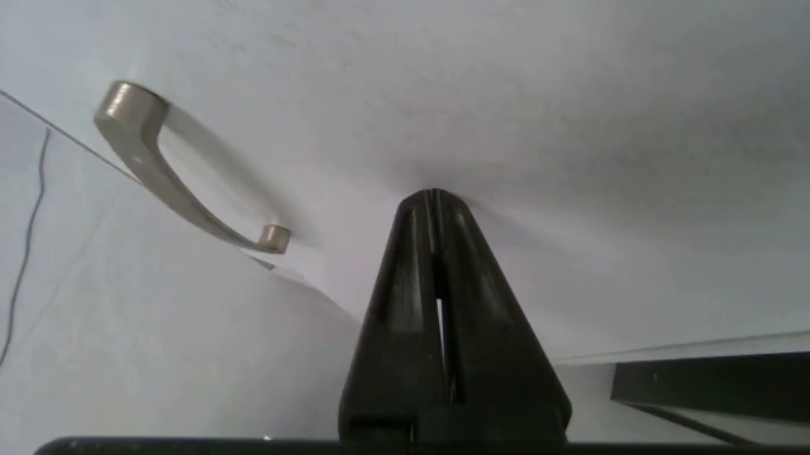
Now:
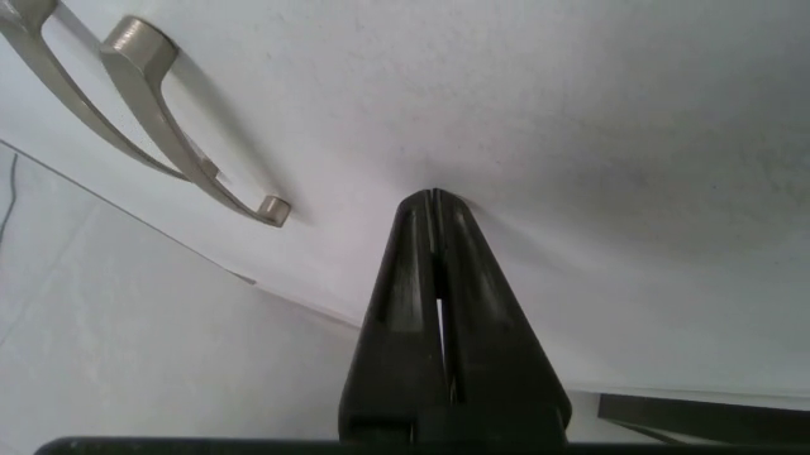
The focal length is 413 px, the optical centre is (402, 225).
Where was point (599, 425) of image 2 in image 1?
[609, 405]
